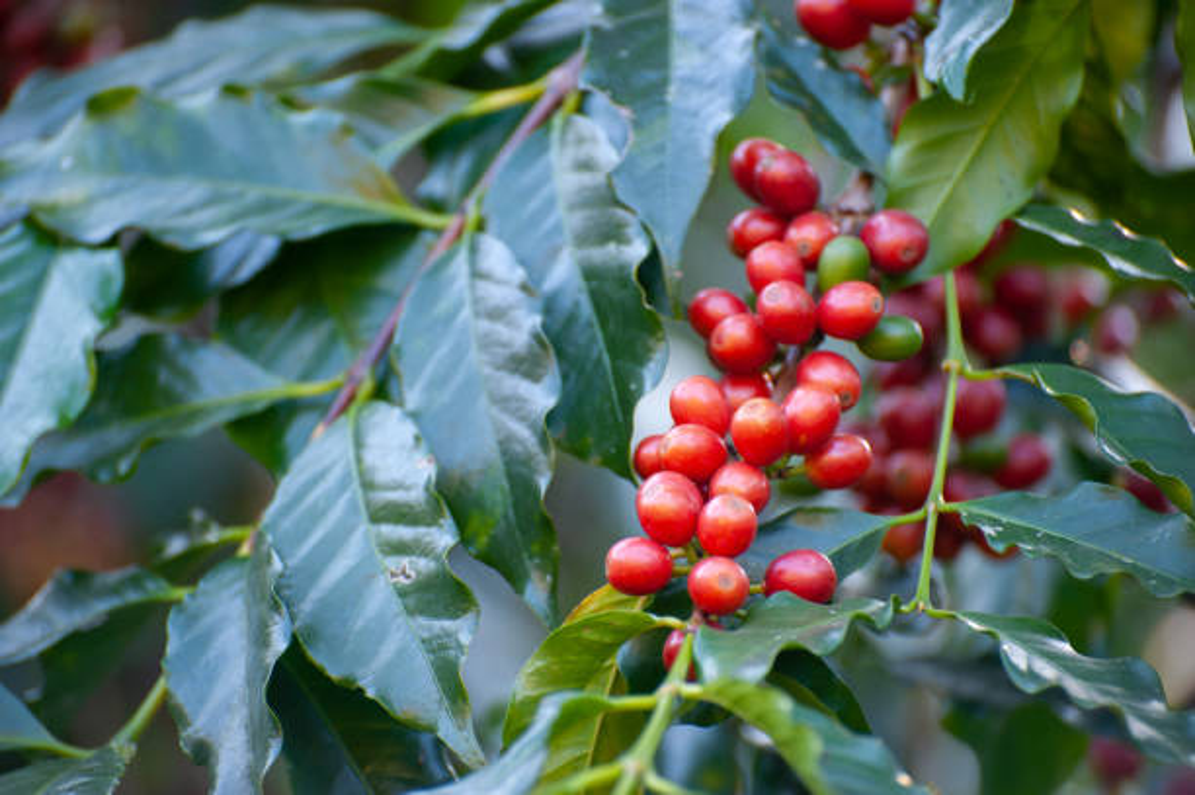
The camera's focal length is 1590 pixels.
**Question:** Planning a pinch grasp on the red coffee cherry at <668, 508>: how wide is it?
**Answer:** 0.013 m

**Question:** For a two-finger grasp, how wide is the ripe red berry at <741, 344>?
**Answer:** 0.013 m

**Question:** I'd like the distance from the camera to the ripe red berry at <741, 344>.
**Answer:** 0.345 m

